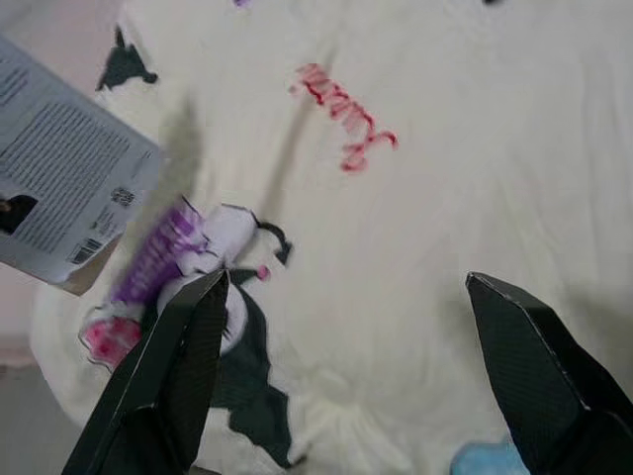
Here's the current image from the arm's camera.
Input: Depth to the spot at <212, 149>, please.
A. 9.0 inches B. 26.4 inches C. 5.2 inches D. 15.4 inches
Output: D. 15.4 inches
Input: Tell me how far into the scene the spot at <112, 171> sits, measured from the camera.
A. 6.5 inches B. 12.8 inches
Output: B. 12.8 inches
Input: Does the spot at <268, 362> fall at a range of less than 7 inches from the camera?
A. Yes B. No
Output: B. No
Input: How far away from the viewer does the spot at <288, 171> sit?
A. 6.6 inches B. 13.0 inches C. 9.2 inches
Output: B. 13.0 inches
